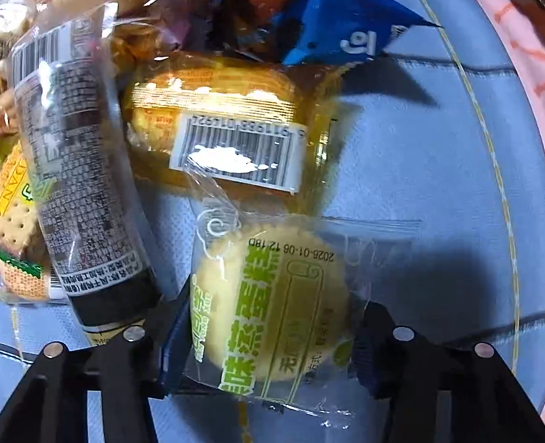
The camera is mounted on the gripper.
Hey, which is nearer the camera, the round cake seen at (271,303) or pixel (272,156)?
The round cake seen at (271,303) is closest.
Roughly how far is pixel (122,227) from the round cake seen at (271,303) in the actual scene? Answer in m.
Looks like 0.064m.
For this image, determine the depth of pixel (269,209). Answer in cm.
Roughly 11.1cm from the viewpoint.
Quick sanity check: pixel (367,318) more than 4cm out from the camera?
yes
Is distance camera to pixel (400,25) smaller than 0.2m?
yes
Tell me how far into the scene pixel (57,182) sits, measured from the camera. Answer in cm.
Depth: 8.8cm.
